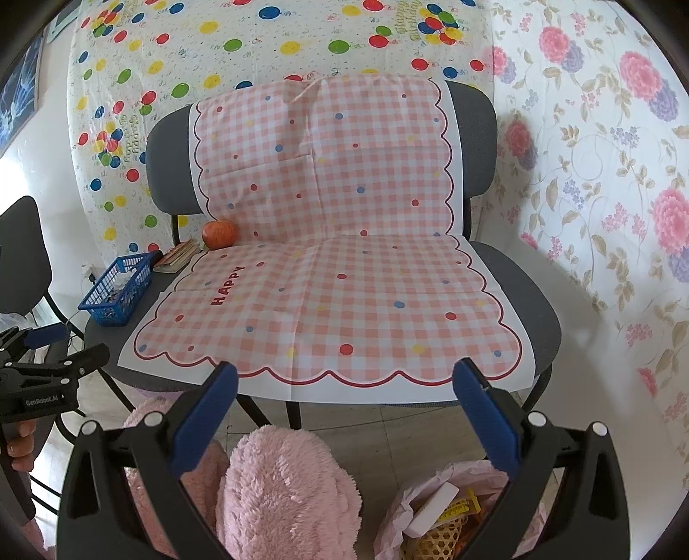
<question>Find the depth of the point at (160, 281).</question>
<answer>about 44.1 cm</answer>
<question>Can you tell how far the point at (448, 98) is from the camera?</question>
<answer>about 40.5 cm</answer>
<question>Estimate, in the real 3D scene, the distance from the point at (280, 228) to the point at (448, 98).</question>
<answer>about 45.8 cm</answer>
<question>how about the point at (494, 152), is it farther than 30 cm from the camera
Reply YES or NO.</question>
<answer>YES</answer>
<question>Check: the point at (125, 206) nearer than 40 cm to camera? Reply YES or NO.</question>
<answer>NO</answer>
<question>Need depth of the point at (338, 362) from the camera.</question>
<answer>about 28.5 cm</answer>
